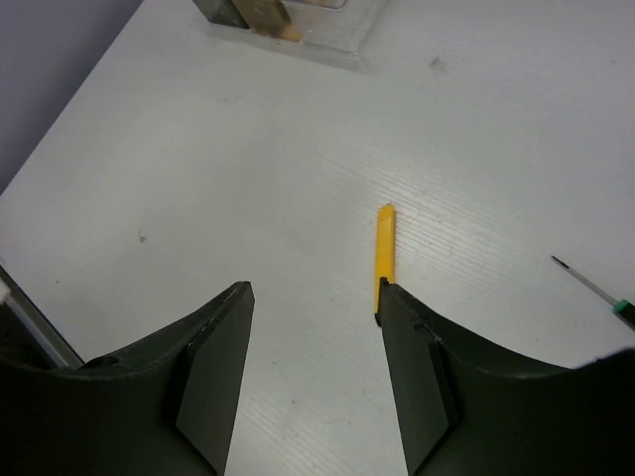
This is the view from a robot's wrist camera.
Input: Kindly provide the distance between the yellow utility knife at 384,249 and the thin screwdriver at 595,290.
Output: 15 cm
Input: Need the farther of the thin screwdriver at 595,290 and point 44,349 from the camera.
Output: point 44,349
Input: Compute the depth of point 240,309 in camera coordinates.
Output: 13 cm
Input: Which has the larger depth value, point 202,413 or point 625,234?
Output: point 625,234
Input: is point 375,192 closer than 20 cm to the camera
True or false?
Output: false
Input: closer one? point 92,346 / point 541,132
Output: point 541,132
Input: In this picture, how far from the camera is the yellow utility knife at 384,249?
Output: 32 cm
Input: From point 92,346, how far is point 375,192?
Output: 33 cm
